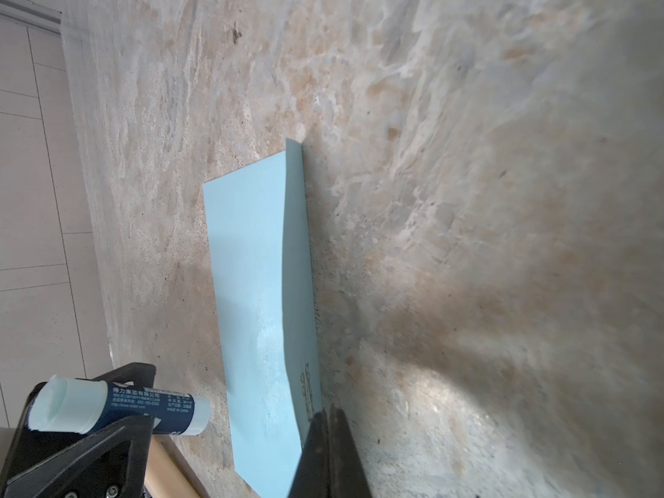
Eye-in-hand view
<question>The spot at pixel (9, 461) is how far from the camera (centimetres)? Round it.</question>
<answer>~15 centimetres</answer>
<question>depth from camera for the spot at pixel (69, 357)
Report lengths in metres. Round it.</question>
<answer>~0.59 metres</answer>
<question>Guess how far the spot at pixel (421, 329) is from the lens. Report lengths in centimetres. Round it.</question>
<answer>~10 centimetres</answer>
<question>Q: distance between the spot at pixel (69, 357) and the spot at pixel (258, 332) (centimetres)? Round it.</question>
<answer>~70 centimetres</answer>
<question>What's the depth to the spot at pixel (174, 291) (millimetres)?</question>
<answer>~280 millimetres</answer>
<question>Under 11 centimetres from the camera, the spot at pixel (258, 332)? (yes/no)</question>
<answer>no</answer>
